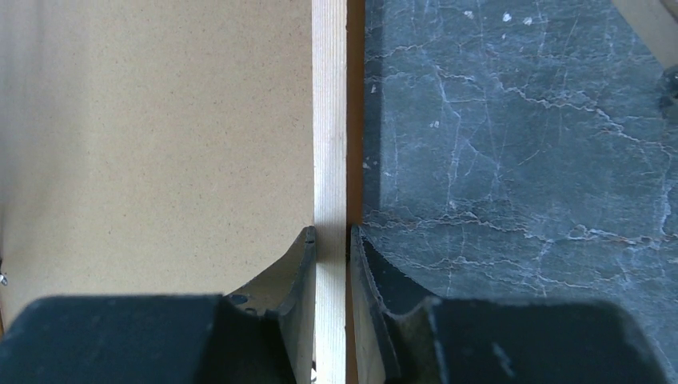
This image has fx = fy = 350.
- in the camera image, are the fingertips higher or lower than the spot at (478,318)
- Higher.
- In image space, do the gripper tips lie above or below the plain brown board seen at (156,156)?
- Below.
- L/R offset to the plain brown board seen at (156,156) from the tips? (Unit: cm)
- 9.9 cm left.
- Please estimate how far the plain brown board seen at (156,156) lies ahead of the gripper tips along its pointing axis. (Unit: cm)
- About 5.4 cm.
